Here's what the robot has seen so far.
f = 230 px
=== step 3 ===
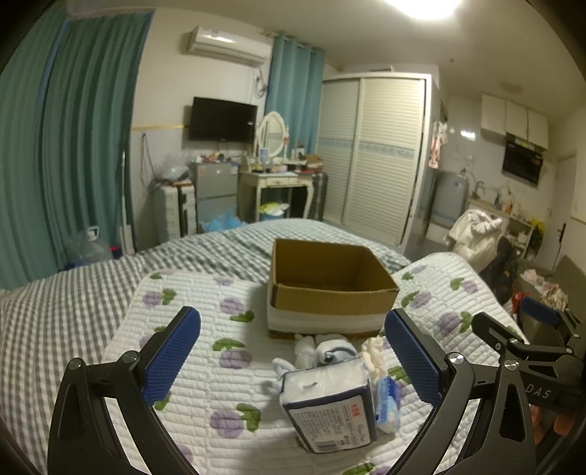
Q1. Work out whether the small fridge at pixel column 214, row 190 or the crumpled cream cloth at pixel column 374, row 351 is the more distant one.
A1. the small fridge

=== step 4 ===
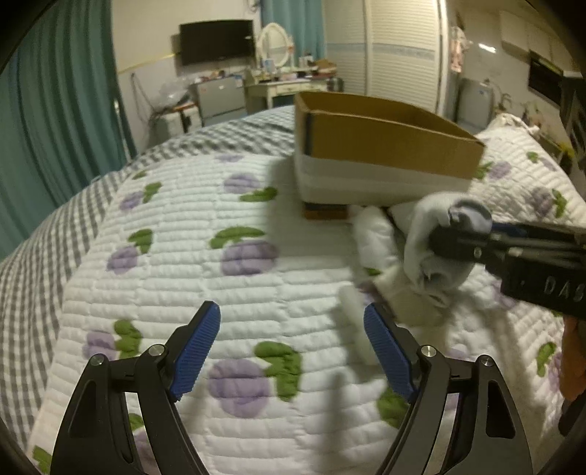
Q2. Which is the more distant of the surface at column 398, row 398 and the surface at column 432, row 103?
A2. the surface at column 432, row 103

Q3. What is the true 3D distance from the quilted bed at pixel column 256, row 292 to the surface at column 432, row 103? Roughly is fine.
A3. 8 feet

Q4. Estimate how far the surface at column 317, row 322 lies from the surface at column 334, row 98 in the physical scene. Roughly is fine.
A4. 1 foot

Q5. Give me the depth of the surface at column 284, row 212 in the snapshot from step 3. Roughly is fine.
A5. 9 feet

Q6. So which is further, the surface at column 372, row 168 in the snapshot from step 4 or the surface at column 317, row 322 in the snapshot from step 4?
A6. the surface at column 372, row 168 in the snapshot from step 4

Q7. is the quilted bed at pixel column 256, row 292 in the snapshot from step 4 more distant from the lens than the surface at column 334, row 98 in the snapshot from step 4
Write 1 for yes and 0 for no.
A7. 0

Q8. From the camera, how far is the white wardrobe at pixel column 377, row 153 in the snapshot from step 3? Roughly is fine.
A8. 7 feet

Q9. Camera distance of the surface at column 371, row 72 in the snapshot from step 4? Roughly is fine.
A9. 6 feet

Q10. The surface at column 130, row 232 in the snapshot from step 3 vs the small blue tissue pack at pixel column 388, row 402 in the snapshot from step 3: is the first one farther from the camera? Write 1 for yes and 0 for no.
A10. 1

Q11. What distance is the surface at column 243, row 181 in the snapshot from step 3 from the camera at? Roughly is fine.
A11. 7 feet

